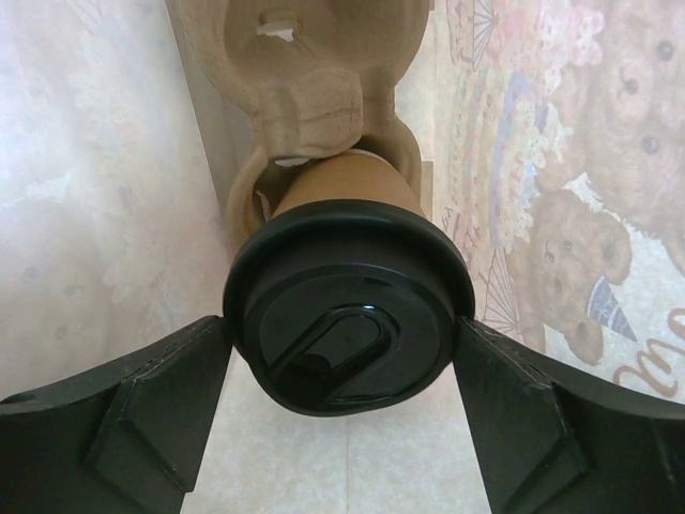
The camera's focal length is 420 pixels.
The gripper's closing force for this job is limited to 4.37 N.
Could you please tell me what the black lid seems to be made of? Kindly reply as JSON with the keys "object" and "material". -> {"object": "black lid", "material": "plastic"}
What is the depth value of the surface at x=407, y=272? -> 0.120 m.
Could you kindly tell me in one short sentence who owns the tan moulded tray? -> I can't tell from the photo who owns the tray.
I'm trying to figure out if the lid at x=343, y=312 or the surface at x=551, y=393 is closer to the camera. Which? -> The surface at x=551, y=393.
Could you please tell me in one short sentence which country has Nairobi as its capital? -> Nairobi is the capital of Kenya.
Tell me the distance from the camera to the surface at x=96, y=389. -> 0.080 m.
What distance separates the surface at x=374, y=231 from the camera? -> 0.127 m.
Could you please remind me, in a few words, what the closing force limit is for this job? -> 4.37 N
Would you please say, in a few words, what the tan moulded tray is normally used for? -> Carrying takeaway drinks
